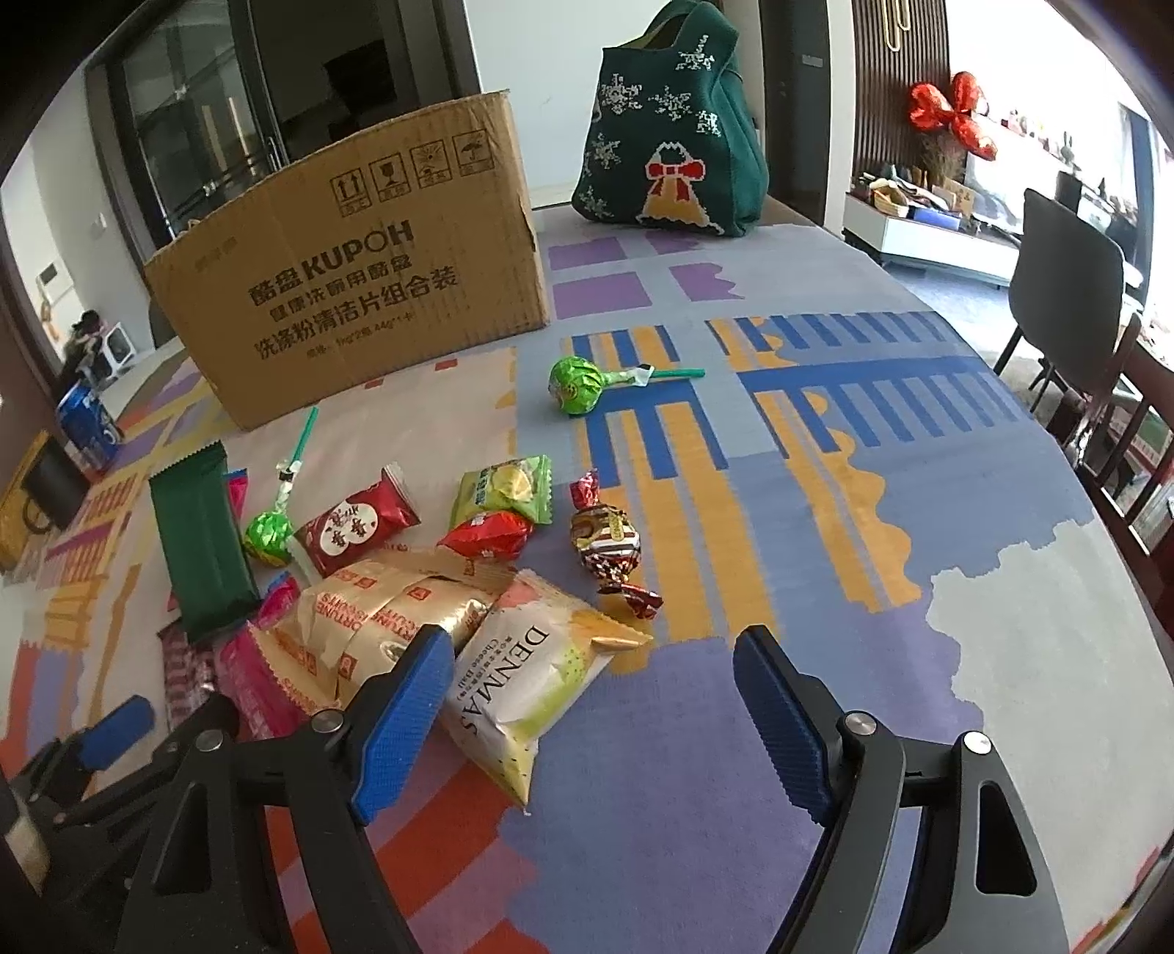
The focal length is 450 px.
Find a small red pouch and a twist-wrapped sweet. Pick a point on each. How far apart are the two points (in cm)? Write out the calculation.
Small red pouch: pixel (485, 536), depth ≈ 13.8 cm
Twist-wrapped sweet: pixel (610, 547), depth ≈ 14.1 cm
Difference across the image ≈ 3.9 cm
Depth difference = 14.1 - 13.8 = 0.3 cm
Total distance = √(difference across the image² + depth difference²) = √(3.9² + 0.3²) = 3.9 cm
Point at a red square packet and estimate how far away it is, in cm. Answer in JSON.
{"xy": [360, 529], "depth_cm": 16.0}
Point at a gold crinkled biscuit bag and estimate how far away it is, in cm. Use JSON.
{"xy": [382, 617], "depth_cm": 11.2}
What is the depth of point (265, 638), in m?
0.111
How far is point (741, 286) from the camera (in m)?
0.273
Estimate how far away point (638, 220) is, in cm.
35.1
